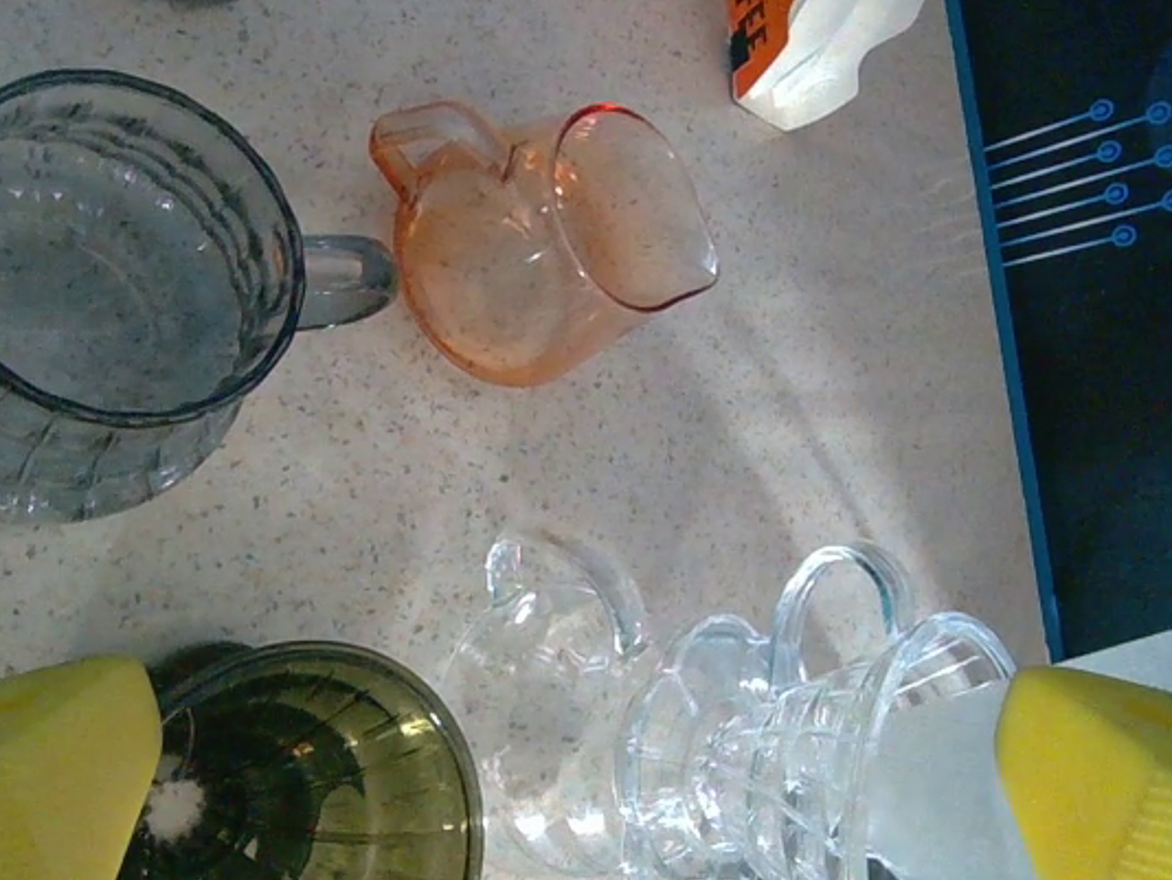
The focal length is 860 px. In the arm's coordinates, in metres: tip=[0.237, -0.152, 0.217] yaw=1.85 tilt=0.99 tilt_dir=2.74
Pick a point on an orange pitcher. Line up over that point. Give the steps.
Orange pitcher: pixel (554, 231)
Going straight down, the gripper lands at: (78, 636)
Gap right in the image ≈ 0.104 m
Gap up in the image ≈ 0.127 m
Image right, in the arm's axes = (cos(yaw), sin(yaw)) = (cos(1.85), sin(1.85)) = (-0.276, 0.961)
Image up, in the arm's axes = (-sin(yaw), cos(yaw)) = (-0.961, -0.276)
Move = gap right × image right + gap up × image up = 0.104 × (-0.276, 0.961) + 0.127 × (-0.961, -0.276) = (-0.151, 0.065) m
Goal = tip + move = (0.237, -0.152) + (-0.151, 0.065) = (0.086, -0.087) m
Distance to move = √((-0.151)² + 0.065²) = 0.164 m
Lined up to begin with (within 0.02 m)? 0.164 ≥ 0.02, so no
